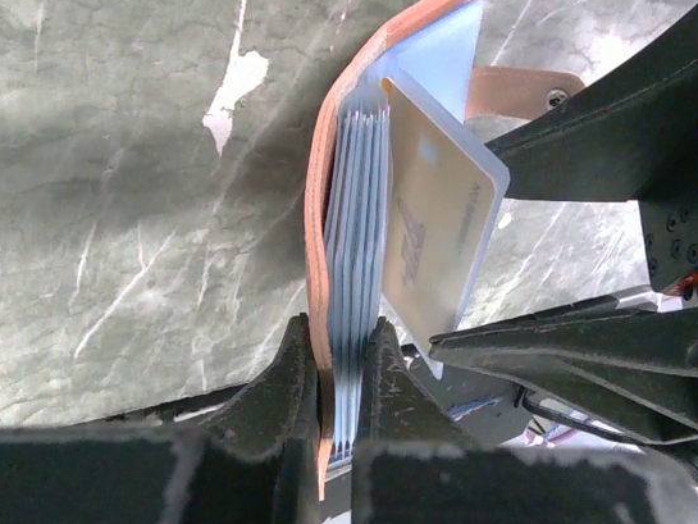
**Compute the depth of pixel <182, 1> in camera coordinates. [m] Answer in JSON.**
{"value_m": 0.152}

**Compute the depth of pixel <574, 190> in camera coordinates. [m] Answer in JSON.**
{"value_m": 0.194}

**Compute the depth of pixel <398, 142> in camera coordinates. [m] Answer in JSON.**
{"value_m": 0.155}

